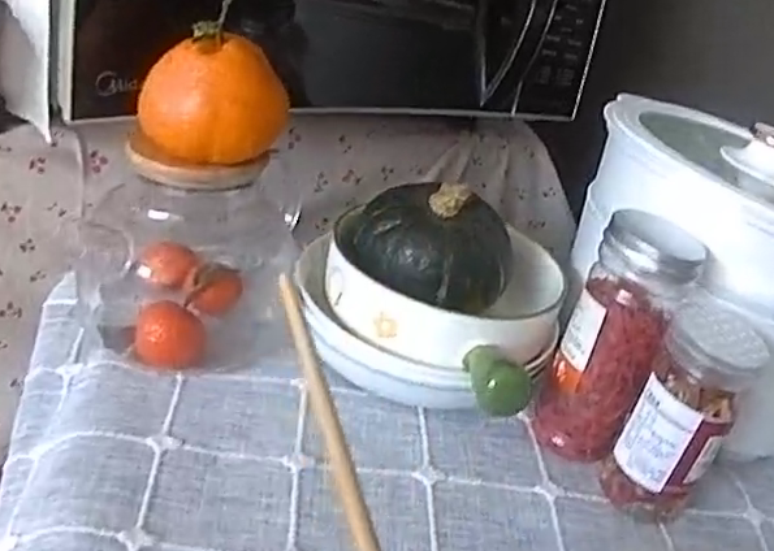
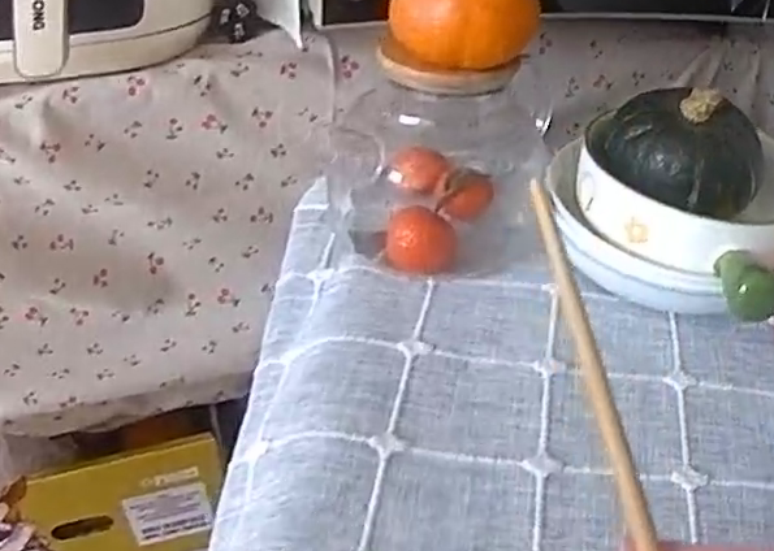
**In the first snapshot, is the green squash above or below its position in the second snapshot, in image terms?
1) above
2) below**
2

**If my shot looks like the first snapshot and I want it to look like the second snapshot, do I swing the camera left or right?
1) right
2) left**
2

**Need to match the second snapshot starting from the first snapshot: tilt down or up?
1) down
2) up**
1

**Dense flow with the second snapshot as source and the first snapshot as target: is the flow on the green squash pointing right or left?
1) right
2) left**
2

